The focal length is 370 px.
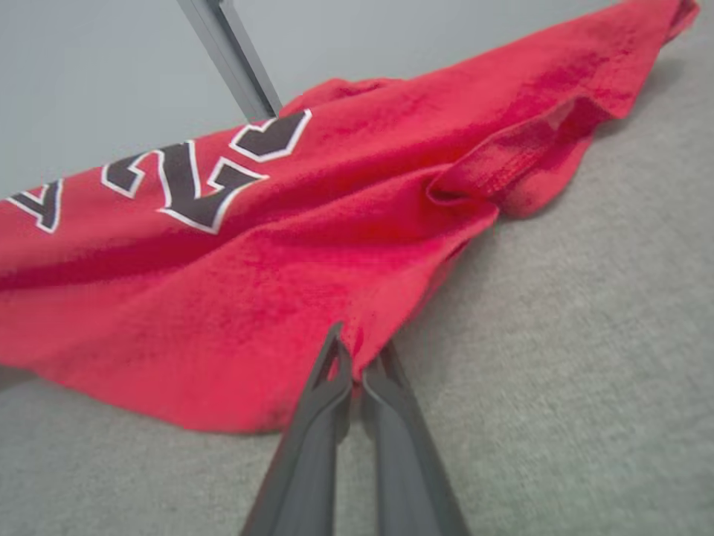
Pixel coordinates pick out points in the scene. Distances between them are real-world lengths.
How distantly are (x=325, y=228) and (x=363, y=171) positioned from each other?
2.9 cm

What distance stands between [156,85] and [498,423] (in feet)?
2.294

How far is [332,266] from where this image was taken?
0.144m

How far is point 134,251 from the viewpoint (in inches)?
6.34

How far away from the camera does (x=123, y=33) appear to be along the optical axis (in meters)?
0.552

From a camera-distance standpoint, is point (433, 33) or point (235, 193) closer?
point (235, 193)

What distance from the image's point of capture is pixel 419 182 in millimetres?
138

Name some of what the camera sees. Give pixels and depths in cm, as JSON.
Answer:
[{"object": "jersey", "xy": [231, 276], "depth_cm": 14.6}]

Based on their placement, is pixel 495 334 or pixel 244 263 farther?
pixel 244 263

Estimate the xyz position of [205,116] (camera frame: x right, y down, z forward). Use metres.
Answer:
(-0.256, -0.255, 0.631)

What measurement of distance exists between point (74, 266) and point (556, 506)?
0.202 meters

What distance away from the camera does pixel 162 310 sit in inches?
5.77

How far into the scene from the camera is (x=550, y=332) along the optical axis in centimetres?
11.4

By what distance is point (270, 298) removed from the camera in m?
0.140

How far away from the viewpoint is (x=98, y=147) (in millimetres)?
642

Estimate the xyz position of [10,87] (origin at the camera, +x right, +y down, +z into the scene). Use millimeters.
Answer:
(-554, -290, 575)

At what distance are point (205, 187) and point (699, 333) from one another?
0.602 ft

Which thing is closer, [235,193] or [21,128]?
[235,193]
